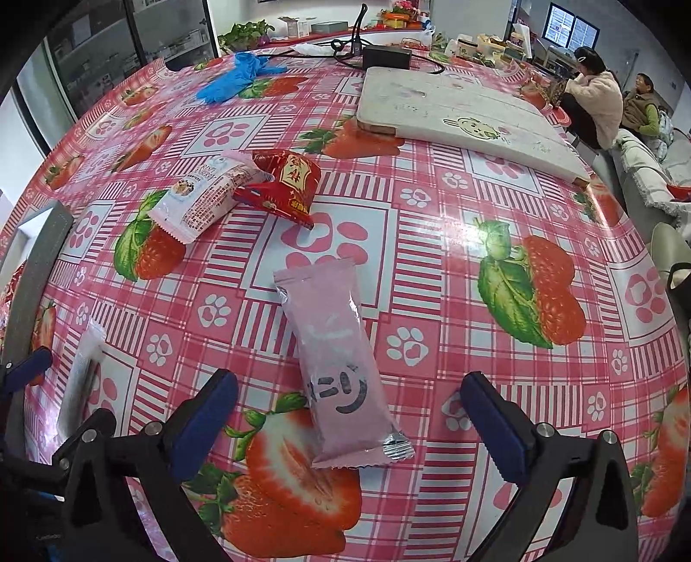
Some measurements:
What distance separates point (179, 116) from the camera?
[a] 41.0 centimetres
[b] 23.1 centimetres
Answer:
[b]
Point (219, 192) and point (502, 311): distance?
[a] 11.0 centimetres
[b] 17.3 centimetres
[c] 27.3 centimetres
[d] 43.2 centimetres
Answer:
[b]
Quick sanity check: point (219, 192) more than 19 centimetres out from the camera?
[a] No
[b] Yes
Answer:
[a]
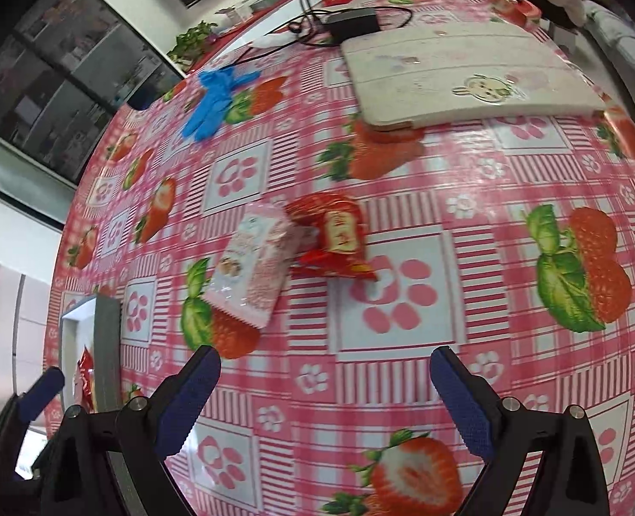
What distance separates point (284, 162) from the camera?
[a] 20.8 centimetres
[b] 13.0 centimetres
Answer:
[a]
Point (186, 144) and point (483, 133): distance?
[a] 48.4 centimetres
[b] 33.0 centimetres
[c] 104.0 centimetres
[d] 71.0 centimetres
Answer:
[b]
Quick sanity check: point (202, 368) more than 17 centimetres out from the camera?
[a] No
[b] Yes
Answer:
[a]
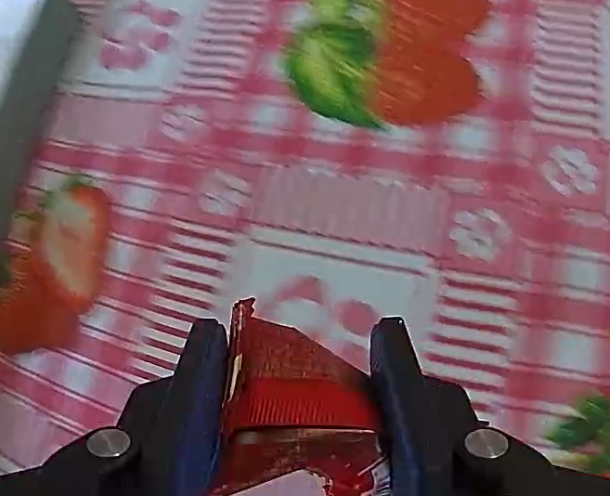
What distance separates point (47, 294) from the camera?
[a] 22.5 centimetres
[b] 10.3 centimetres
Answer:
[a]
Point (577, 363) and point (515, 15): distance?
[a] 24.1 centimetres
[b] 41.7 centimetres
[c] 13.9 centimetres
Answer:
[c]
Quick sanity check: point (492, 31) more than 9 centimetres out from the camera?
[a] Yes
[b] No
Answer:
[a]
